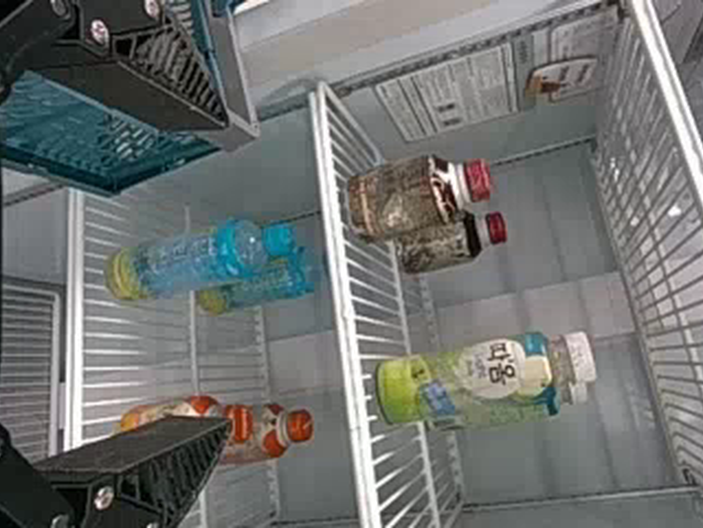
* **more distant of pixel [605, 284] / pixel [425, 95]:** pixel [605, 284]
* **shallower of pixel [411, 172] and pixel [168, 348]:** pixel [411, 172]
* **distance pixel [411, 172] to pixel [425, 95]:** 0.143 meters
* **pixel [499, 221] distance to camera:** 0.536 meters
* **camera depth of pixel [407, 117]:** 0.546 meters
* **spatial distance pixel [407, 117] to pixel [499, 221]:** 0.160 meters
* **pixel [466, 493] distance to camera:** 0.650 meters
